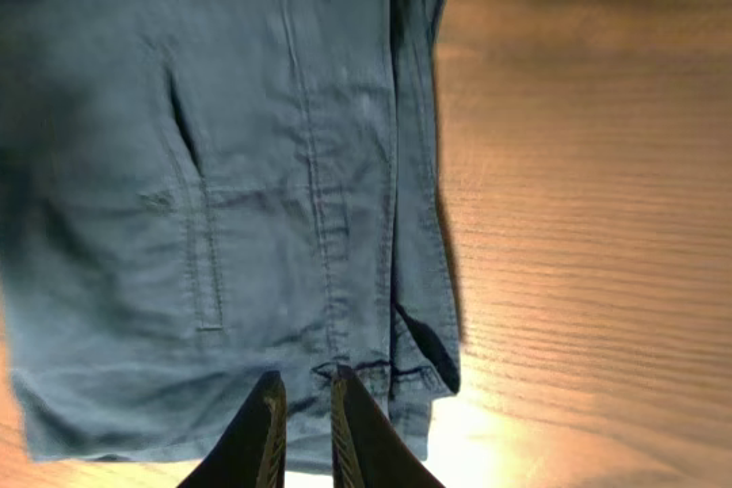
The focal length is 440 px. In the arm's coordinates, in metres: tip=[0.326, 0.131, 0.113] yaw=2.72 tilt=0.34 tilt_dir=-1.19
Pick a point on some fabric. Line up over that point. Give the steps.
Fabric: at (198, 134)
Spot straight below the gripper: (369, 268)
Error right in the image ≈ -0.089 m
Error up in the image ≈ 0.063 m
Image right, in the arm's axes = (cos(yaw), sin(yaw)) = (cos(2.72), sin(2.72)) = (-0.912, 0.409)
Image up, in the arm's axes = (-sin(yaw), cos(yaw)) = (-0.409, -0.912)
Move = error right × image right + error up × image up = -0.089 × (-0.912, 0.409) + 0.063 × (-0.409, -0.912) = (0.055, -0.094) m
New position = tip + move = (0.326, 0.131) + (0.055, -0.094) = (0.381, 0.037) m
Distance to move = √(0.055² + (-0.094)²) = 0.109 m
Already lined up (within 0.02 m)? 0.109 ≥ 0.02, so no
